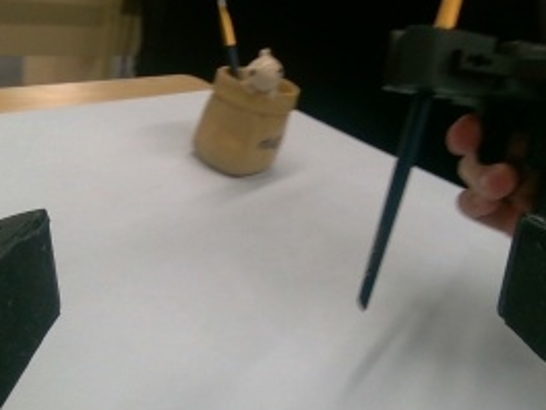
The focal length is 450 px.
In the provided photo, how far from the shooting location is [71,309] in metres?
0.212

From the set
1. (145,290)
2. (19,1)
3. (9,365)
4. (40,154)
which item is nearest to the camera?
(9,365)

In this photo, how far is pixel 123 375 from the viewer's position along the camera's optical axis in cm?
19.0

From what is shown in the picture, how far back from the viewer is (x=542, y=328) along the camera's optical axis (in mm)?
87

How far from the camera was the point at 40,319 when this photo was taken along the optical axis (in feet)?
0.266

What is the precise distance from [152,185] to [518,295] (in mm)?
284

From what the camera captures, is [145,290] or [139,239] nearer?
[145,290]

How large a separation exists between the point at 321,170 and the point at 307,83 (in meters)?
0.705

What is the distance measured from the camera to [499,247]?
1.428ft

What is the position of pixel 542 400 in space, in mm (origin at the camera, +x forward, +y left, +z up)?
(271, -156, -114)

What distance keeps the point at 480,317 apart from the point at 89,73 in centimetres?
183.7

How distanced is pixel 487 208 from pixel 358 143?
0.315 meters

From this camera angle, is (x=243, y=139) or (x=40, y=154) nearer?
(x=40, y=154)

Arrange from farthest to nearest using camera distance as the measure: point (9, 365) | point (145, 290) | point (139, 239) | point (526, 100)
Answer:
point (139, 239), point (145, 290), point (526, 100), point (9, 365)

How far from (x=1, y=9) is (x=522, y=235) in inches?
68.43

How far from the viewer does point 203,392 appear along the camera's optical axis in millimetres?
197

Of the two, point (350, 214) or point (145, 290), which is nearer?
point (145, 290)

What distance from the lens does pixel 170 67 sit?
1520 mm

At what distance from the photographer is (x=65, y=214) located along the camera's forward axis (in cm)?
27.5

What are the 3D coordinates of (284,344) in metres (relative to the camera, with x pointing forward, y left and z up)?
(0.240, -0.006, -0.075)

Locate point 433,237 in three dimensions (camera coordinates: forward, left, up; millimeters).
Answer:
(414, -142, -29)

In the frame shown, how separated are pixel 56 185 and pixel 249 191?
0.502 feet

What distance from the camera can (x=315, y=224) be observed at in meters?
0.367
